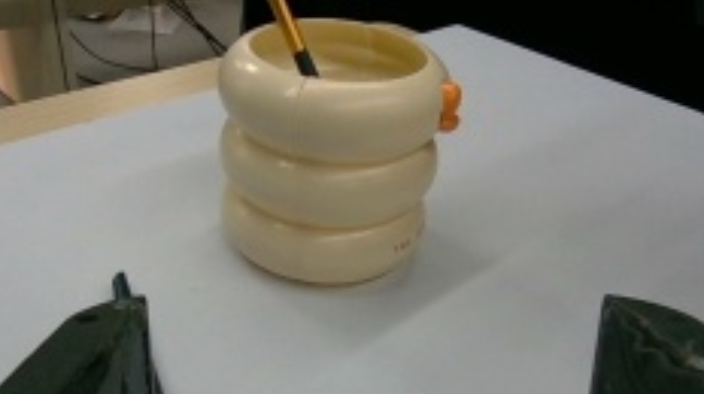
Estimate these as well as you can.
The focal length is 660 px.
Tell me if the cream ribbed holder would slide into a 4.4 cm opening without touching the sides.
nope
distance camera the cream ribbed holder
I need it in cm. Roughly is fine. Just the number.
26
